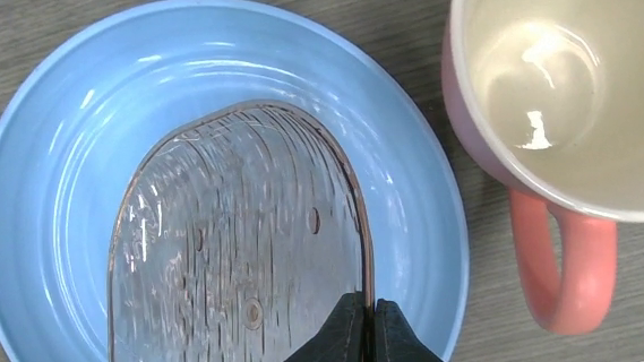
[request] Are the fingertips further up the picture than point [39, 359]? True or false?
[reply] true
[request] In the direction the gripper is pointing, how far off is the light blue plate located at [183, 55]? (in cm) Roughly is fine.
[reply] 10
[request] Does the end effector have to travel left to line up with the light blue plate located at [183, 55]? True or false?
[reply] true
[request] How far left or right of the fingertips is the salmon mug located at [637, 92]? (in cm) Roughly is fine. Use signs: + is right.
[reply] 9
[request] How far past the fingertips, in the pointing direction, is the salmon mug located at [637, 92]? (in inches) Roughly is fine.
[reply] 3
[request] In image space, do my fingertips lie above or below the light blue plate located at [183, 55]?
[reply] below
